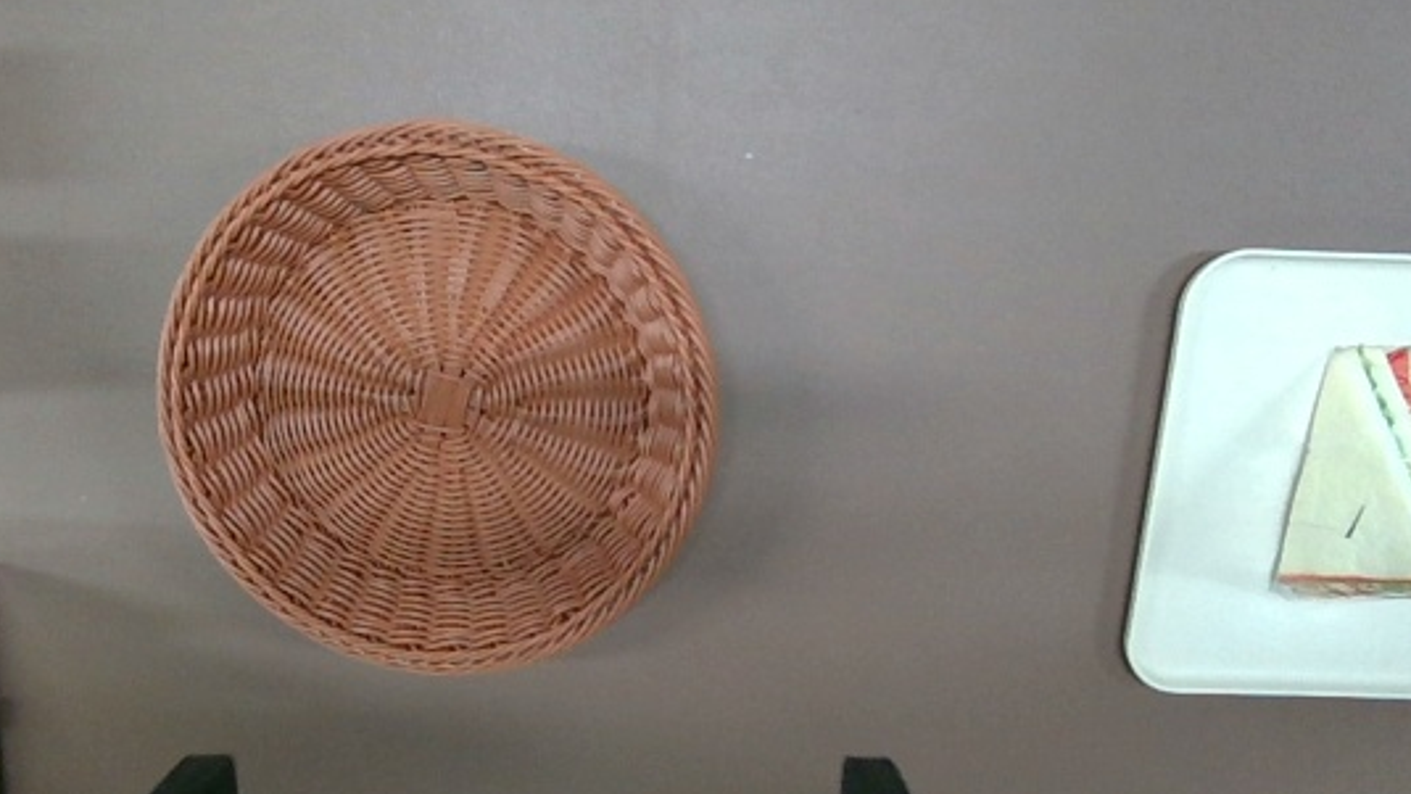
**Question:** The cream-white tray at (1264, 315) is fixed in place; which horizontal direction should the reddish-brown basket at (439, 381) be shifted to reach it?
**Answer:** right

**Question:** Is the reddish-brown basket at (439, 381) too wide relative to a 0.13 metres gripper opening?
**Answer:** Yes.

